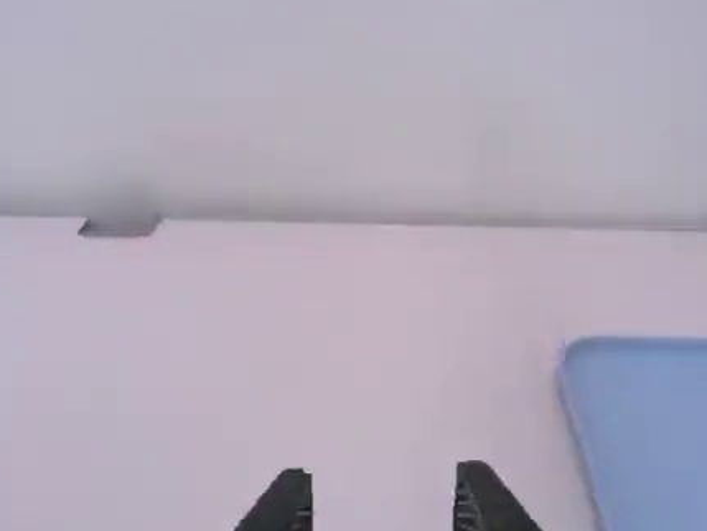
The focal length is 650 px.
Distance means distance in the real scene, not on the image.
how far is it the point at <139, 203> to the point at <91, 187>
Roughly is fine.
around 0.04 metres

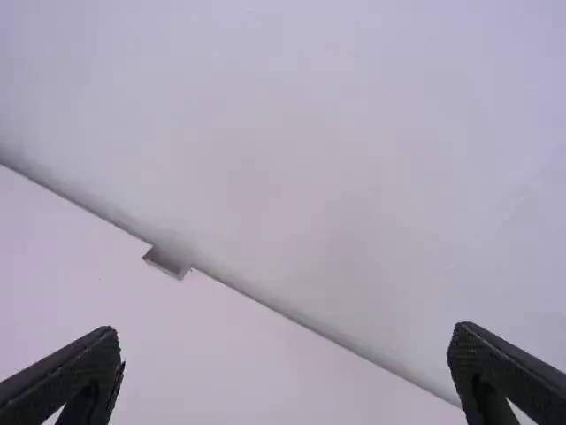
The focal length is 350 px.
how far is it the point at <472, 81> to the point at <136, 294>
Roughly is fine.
around 0.45 metres

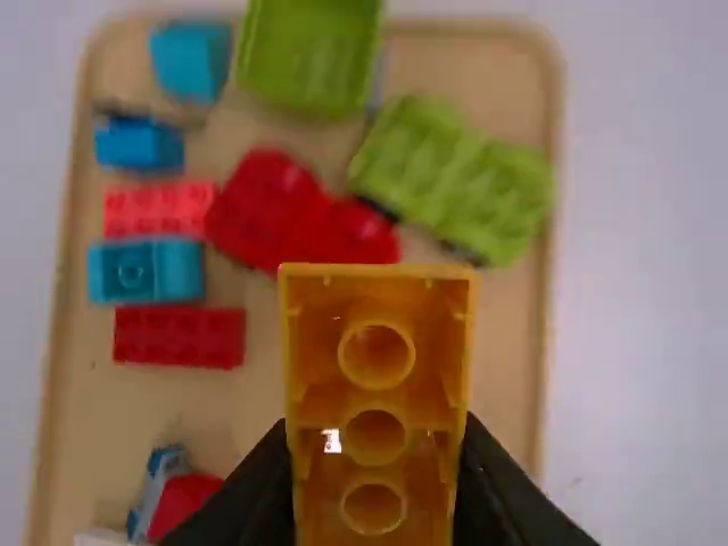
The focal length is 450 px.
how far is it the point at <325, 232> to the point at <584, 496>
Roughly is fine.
around 0.19 metres

